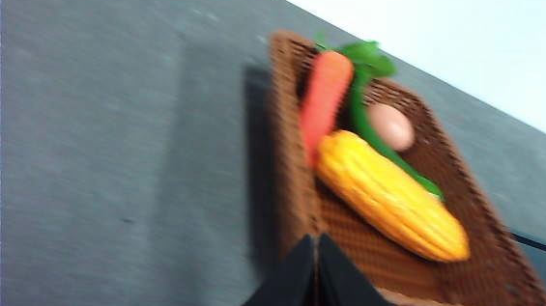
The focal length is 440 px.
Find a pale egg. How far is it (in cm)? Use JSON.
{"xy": [391, 125], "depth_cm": 43.5}
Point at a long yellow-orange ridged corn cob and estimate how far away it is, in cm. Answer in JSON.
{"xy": [391, 194], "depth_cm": 31.4}
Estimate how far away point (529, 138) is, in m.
0.885
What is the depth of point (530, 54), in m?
0.869
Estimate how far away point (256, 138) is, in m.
0.371
